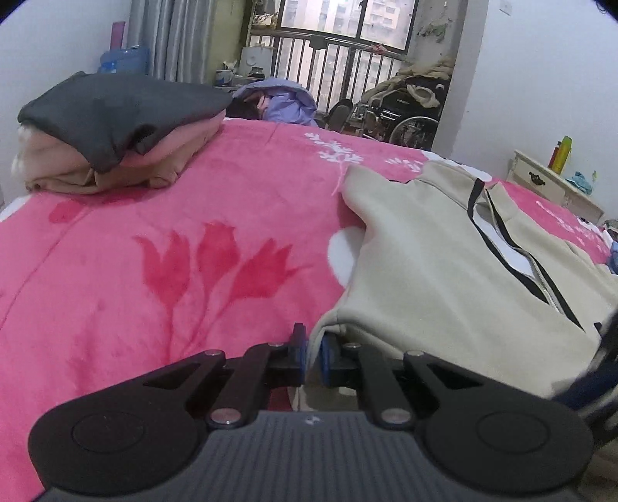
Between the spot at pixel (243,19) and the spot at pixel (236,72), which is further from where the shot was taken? the spot at pixel (243,19)
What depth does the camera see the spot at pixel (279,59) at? 2338 mm
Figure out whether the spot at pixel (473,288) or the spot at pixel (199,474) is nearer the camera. the spot at pixel (199,474)
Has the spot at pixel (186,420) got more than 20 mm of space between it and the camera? yes
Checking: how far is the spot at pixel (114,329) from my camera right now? 133 mm
